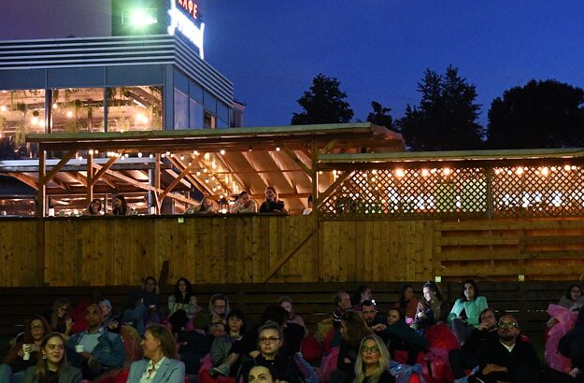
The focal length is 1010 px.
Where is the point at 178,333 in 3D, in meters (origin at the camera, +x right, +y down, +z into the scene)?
(-1.53, 1.92, 13.48)

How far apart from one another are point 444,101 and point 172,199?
4478cm

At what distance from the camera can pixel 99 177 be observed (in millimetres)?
23562

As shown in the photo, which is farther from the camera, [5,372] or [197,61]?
[197,61]

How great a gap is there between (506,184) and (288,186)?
6.74 meters

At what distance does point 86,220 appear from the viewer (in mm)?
19590

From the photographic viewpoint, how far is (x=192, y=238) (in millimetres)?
19268

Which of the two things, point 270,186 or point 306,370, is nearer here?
point 306,370

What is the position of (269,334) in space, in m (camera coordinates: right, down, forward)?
(-0.16, 1.05, 7.36)

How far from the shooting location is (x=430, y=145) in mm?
66500

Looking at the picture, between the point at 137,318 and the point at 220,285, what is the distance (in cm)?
447

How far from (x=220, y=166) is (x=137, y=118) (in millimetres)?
6829

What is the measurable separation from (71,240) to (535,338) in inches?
351

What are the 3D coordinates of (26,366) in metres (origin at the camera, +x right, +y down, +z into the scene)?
(-2.40, 1.59, 9.07)

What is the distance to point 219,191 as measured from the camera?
25867 mm

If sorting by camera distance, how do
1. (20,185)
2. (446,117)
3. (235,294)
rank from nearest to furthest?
(235,294)
(20,185)
(446,117)

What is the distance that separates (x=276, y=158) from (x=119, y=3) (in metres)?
13.8

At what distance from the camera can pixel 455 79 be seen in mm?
70158

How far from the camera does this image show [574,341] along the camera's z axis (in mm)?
9540

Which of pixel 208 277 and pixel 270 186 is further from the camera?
pixel 270 186

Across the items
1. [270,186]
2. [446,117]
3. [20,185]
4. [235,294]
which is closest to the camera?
[235,294]

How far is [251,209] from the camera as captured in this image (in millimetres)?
21150

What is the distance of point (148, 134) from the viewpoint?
802 inches
